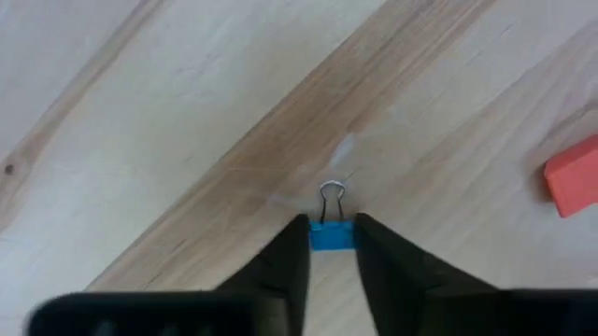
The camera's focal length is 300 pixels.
(1) Depth reading at the small blue binder clip at pixel [332, 236]? Reply in plain English.
Solution: Looking through the camera, the small blue binder clip at pixel [332, 236] is about 4.2 in away.
(2) Can you measure the small blue binder clip at pixel [332, 236] to the red eraser at pixel [572, 175]? Reply in plain English.
Solution: Between the small blue binder clip at pixel [332, 236] and the red eraser at pixel [572, 175], the distance is 3.3 in.
(3) Kindly provide the distance between the spot at [189, 47] and the spot at [377, 157]. Reply in plain English.
Solution: Between the spot at [189, 47] and the spot at [377, 157], the distance is 2.7 in.
